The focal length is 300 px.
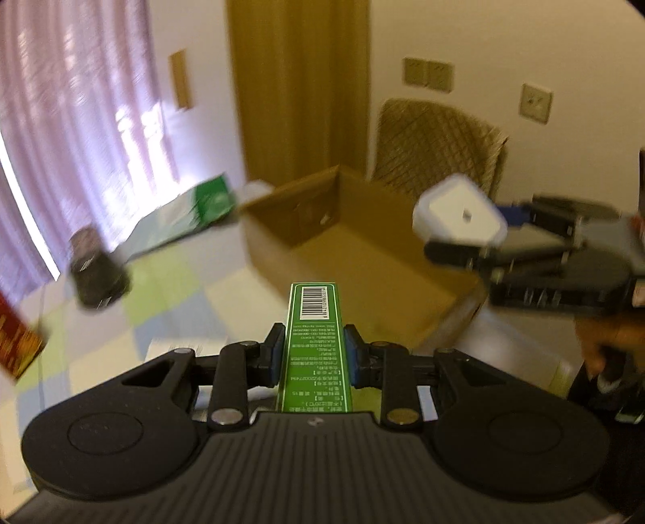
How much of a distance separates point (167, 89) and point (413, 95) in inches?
37.11

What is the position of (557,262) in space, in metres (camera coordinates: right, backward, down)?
(0.130, -0.124, 0.003)

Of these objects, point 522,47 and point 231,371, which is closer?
point 231,371

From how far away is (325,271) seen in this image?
51.2 centimetres

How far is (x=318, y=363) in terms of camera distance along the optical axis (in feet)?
0.401

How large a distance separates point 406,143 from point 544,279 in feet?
2.737

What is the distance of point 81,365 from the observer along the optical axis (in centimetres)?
35.2

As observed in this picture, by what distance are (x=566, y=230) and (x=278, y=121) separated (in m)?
0.740

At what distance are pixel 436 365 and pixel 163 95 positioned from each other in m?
1.426

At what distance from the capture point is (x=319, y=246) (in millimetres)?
564

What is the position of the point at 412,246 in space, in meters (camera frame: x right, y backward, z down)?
(0.159, -0.477, -0.019)

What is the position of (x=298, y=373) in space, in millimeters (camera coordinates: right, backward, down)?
(-7, -118, 48)

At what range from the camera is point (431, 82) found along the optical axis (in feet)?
2.406

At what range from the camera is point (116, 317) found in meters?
0.433

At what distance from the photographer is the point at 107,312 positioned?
0.440 m

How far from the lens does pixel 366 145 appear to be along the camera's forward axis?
1.042 metres

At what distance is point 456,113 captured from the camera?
0.688 m

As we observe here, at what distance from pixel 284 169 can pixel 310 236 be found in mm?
357

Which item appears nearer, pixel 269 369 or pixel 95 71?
pixel 269 369

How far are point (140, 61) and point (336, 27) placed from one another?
89.8cm

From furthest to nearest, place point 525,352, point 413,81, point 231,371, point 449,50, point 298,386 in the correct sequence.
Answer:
point 413,81, point 449,50, point 525,352, point 298,386, point 231,371

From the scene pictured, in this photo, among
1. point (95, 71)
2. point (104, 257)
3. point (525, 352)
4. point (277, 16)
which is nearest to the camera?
point (525, 352)

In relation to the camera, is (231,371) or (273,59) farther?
(273,59)
